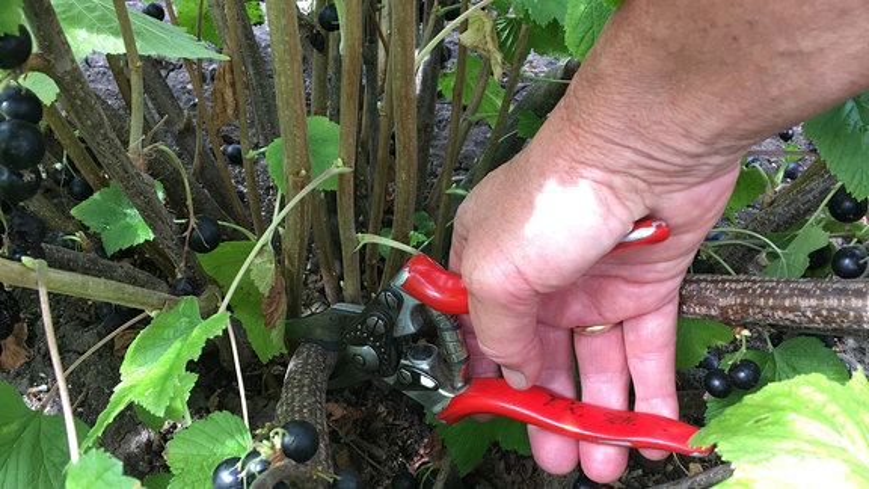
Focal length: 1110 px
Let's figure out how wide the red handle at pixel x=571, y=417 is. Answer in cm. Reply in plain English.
I'd say 1.6 cm.
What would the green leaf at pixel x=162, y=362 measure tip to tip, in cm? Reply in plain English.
I'd put the green leaf at pixel x=162, y=362 at 7.1 cm.
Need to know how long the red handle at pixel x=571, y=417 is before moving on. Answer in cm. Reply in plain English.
About 12.3 cm.
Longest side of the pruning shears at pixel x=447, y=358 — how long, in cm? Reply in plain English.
I make the pruning shears at pixel x=447, y=358 about 21.3 cm.
